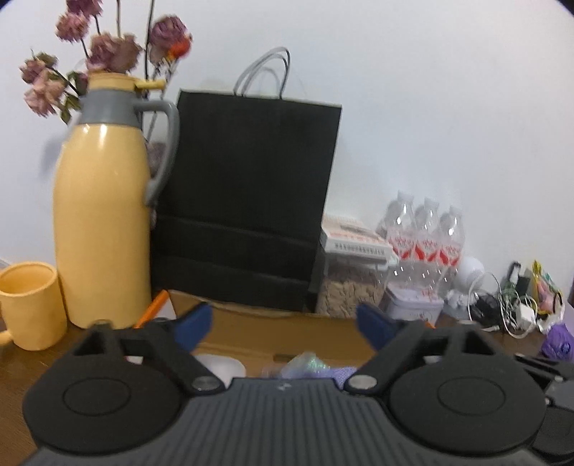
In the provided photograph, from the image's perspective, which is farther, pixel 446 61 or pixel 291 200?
pixel 446 61

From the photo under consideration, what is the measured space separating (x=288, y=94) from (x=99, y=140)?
343 millimetres

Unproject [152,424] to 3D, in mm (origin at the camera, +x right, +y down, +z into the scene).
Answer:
(-28, 39, 41)

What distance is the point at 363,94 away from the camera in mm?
444

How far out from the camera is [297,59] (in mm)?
428

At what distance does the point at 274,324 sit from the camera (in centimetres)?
29.4

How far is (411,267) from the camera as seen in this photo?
47.5 cm

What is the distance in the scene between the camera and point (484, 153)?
0.47 meters

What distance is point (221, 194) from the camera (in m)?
0.39

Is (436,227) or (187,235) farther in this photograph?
(436,227)

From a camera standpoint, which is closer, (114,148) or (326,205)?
(114,148)

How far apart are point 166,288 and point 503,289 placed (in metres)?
0.79

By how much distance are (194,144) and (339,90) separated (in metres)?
0.29

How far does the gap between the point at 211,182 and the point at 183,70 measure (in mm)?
272

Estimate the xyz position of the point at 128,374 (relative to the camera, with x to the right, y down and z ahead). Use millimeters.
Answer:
(-41, 36, 56)

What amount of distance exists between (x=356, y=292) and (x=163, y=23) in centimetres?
48.5

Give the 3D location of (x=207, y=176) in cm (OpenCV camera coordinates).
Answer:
(-11.6, -9.3, 38.1)

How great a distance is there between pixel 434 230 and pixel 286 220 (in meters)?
0.31

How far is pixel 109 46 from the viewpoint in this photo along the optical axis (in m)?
0.23

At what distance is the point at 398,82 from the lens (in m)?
0.43

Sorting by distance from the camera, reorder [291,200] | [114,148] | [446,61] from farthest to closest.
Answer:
1. [446,61]
2. [291,200]
3. [114,148]

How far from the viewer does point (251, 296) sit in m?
0.41

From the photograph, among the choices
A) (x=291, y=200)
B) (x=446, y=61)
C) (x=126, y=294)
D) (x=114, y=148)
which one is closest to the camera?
(x=114, y=148)
